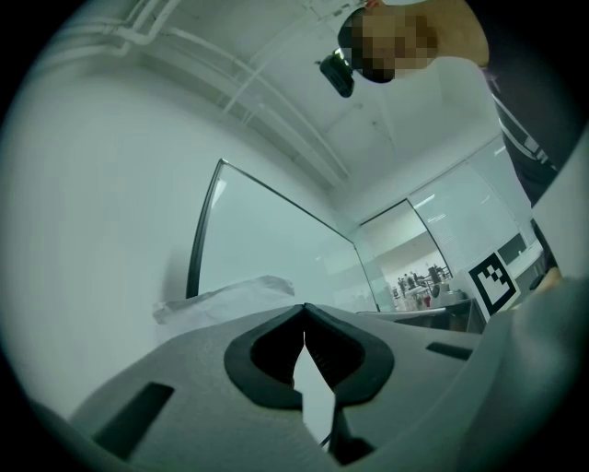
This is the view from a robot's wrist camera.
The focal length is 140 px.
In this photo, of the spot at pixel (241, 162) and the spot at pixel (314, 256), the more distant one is the spot at pixel (241, 162).
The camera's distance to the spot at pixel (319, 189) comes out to 283.1 cm.
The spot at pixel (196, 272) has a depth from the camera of 22.2 cm.
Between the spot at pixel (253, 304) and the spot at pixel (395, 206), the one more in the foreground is the spot at pixel (253, 304).
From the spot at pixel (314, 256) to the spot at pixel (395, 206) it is 226.0 cm.
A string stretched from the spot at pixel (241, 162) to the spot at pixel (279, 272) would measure 118.8 cm.
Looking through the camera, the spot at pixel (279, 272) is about 38.8 cm away.
